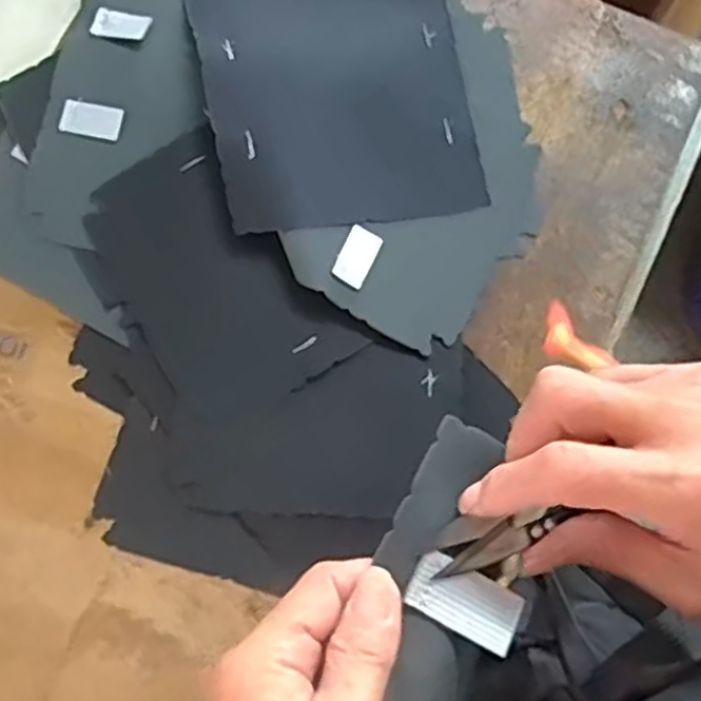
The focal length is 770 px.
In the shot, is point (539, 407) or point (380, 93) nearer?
point (539, 407)

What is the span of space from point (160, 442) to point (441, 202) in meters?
0.226

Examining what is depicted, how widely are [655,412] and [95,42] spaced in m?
0.417

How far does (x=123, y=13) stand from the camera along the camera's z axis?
1.598ft

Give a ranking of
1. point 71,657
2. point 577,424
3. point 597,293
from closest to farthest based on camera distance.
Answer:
1. point 577,424
2. point 71,657
3. point 597,293

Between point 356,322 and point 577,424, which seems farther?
point 356,322

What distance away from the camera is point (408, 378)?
0.463 meters

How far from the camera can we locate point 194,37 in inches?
18.75

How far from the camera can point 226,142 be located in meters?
0.451

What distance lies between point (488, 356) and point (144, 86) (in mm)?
274

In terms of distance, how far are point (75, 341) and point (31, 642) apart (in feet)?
0.567

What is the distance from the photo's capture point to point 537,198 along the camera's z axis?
1.628 feet

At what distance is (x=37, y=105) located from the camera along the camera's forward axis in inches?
18.79

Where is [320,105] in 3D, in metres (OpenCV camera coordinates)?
(-0.019, -0.153, 0.477)

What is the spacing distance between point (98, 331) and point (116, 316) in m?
0.014

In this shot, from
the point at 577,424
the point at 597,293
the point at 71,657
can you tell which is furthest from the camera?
the point at 597,293

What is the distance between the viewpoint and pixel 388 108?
48.9 cm

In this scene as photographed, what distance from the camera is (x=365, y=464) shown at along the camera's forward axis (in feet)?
1.492

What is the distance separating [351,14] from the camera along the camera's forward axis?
50.2 centimetres

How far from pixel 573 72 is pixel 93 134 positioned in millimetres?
318

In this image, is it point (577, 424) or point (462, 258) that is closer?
point (577, 424)

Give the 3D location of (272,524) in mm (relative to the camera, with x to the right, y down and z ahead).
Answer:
(-46, 101, 454)

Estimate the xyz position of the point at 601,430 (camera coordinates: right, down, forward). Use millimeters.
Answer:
(75, 24, 235)
